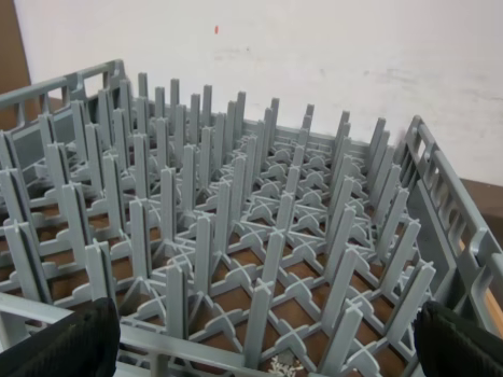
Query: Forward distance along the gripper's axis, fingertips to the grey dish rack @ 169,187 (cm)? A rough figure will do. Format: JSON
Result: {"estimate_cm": 22}
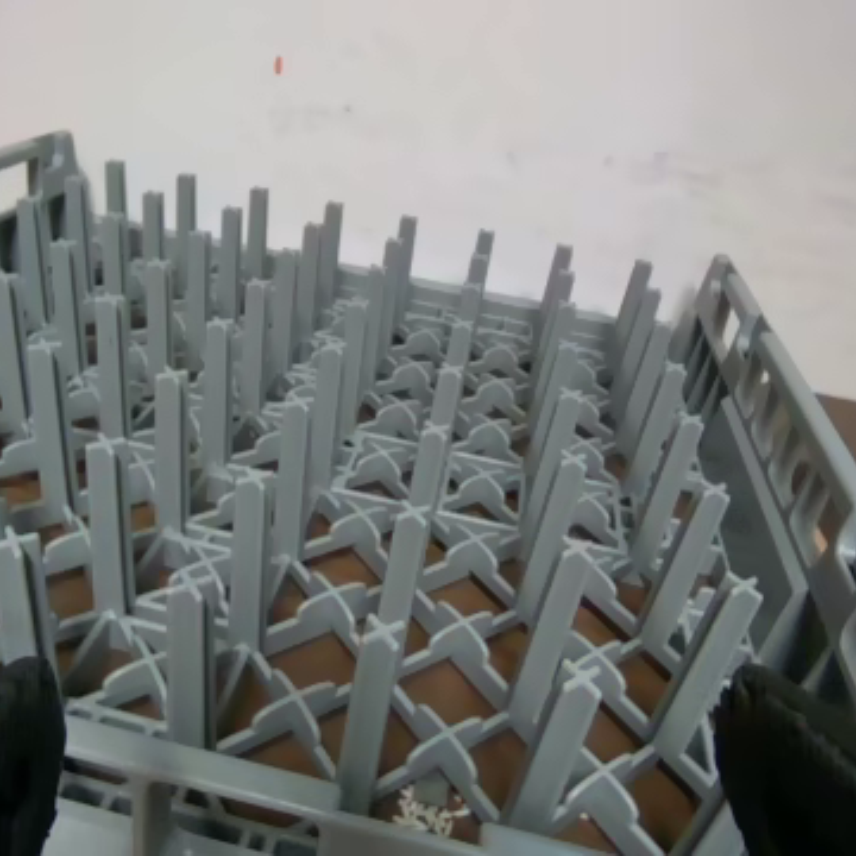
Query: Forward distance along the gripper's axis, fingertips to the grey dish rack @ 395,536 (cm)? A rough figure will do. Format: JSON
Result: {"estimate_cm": 15}
